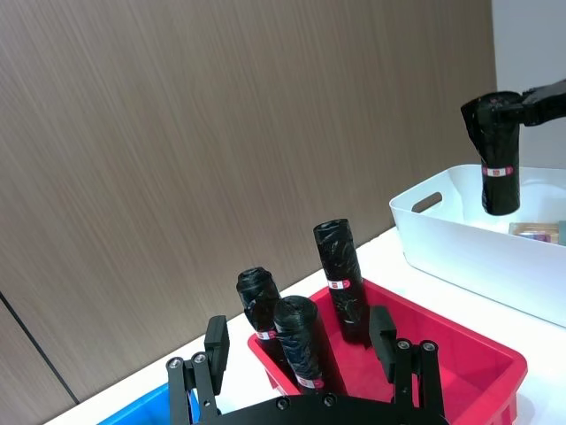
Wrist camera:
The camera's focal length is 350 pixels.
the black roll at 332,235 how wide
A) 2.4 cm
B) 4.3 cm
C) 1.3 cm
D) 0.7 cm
B
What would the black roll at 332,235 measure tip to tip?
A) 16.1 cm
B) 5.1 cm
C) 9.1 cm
A
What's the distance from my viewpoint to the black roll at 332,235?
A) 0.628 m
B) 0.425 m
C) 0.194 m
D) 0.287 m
B
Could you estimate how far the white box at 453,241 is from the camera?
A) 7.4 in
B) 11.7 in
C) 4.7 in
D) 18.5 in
D
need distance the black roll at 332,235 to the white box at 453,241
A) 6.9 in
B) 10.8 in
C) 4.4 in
A
